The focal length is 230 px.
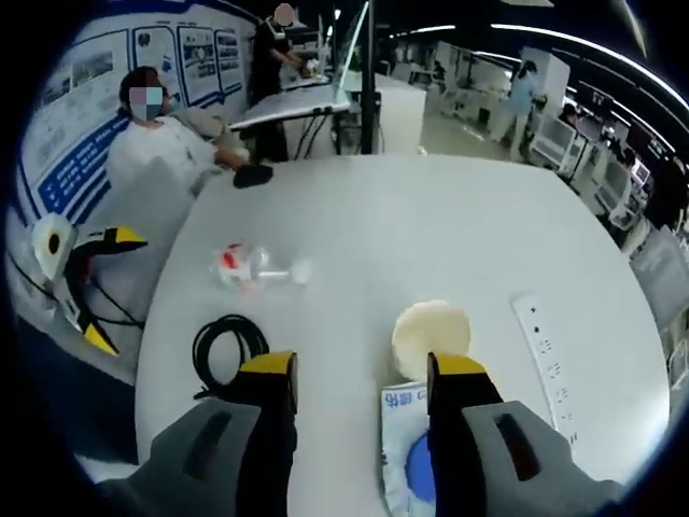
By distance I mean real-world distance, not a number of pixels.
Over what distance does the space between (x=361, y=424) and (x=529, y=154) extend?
320.5 cm

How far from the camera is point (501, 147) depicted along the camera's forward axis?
9.223 ft

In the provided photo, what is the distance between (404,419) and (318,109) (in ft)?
1.759

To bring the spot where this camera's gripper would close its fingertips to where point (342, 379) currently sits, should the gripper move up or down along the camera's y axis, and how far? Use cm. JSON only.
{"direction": "down", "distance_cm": 8.1}

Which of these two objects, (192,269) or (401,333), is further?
(192,269)

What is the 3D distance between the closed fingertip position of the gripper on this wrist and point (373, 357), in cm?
12.3

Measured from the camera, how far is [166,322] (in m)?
0.242

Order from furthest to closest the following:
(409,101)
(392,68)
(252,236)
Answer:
(392,68)
(409,101)
(252,236)

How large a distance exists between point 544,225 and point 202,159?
1.225 meters

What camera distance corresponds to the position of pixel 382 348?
0.241 meters

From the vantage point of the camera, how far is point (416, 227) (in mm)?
372

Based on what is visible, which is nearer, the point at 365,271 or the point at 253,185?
the point at 365,271

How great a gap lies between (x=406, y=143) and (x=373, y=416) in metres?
2.101

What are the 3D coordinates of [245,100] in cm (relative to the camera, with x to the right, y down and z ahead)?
(-215.8, -295.2, 334.1)

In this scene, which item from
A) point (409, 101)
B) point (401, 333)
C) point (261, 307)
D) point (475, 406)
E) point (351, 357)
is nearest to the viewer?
point (475, 406)

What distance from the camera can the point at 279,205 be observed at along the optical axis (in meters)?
0.414

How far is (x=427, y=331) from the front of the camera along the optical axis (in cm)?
17.7

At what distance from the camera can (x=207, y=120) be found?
3.672 feet

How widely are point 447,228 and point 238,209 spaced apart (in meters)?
0.399

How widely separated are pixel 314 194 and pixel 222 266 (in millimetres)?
243

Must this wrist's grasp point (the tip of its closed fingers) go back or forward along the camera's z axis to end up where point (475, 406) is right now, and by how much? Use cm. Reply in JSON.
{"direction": "back", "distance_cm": 7.0}

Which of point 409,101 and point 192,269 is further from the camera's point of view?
point 409,101

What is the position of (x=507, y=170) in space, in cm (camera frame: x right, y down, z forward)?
(46.3, -24.9, 55.6)

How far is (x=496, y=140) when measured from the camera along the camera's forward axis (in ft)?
9.370

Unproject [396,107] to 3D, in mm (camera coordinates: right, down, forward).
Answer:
(330, -1193, 1588)

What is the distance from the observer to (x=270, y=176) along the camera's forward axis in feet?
1.557

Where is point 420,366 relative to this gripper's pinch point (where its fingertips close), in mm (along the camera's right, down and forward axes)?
(41, 39, 37)
